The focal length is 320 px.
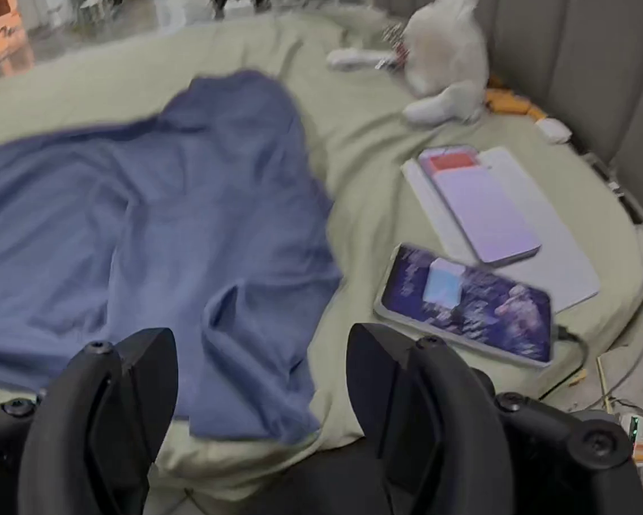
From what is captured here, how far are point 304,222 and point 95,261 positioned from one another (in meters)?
0.194

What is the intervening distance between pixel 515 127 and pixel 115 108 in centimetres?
66.1

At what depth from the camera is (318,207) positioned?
0.286 metres

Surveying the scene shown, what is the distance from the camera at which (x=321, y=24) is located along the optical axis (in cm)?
71.0

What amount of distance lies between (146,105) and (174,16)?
4136 mm

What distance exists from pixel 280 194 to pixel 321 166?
0.077 m

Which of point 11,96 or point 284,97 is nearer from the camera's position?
point 284,97

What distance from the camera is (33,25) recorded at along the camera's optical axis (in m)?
3.350

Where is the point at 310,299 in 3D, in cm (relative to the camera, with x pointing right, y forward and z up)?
(-0.8, 24.0, -3.2)

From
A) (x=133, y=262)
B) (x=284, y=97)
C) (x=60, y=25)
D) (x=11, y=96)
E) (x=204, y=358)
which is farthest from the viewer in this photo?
(x=60, y=25)

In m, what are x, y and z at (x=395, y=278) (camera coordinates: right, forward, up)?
(0.058, 0.254, -0.018)

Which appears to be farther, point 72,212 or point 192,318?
point 72,212

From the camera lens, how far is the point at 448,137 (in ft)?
1.280

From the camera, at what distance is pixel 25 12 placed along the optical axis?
10.039 ft

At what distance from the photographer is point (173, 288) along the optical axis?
0.227 m

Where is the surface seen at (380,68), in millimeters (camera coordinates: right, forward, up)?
(123, 525, 342)

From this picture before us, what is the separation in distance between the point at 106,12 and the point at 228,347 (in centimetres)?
610.1

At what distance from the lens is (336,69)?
0.513 metres

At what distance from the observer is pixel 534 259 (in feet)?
0.884

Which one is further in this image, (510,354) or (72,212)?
(72,212)

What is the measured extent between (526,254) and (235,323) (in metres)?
0.262

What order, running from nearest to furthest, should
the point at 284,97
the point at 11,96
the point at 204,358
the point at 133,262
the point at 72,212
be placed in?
1. the point at 204,358
2. the point at 133,262
3. the point at 72,212
4. the point at 284,97
5. the point at 11,96

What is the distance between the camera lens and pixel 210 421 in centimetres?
18.4
